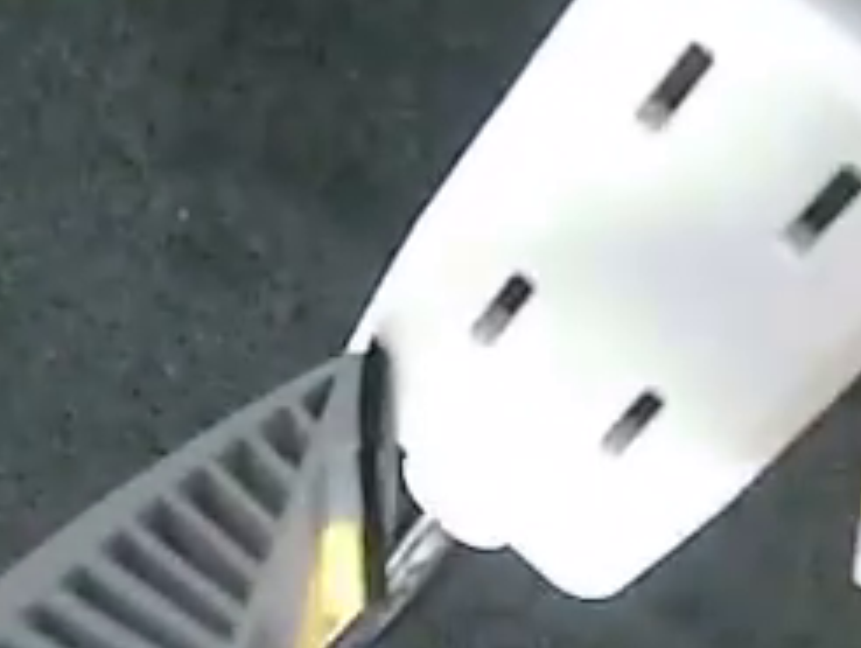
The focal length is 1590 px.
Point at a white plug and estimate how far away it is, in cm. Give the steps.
Pixel: (757, 145)
Endpoints: (493, 112), (845, 384)
Apparent span = sqrt((845 - 493)^2 + (384 - 112)^2) = 445 px
Physical span ≈ 3.1 cm
Distance = focal length * physical span / apparent span = 1590 * 3.1 / 445 = 11.1 cm
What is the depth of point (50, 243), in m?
0.14
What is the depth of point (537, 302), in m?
0.12
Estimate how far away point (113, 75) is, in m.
0.14
